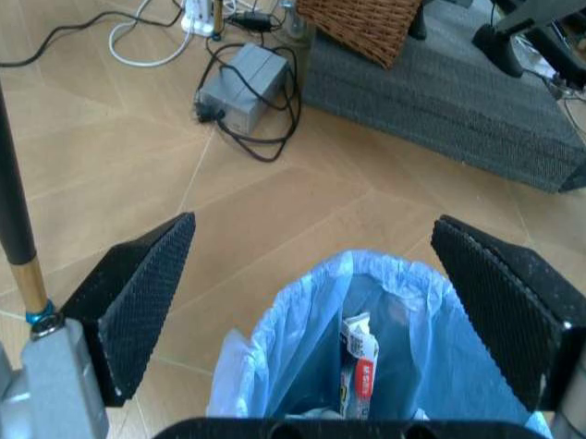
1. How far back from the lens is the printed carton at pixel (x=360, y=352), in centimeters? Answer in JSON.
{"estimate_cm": 29.0}
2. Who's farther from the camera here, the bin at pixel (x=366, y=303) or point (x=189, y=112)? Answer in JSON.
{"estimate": "point (x=189, y=112)"}
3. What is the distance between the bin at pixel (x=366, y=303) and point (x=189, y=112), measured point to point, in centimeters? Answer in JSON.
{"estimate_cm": 59.6}
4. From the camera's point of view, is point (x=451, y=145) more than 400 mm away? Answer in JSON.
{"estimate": true}
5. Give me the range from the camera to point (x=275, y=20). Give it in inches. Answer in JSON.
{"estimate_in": 41.6}
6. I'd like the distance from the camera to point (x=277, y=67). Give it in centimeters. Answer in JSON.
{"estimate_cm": 80.7}
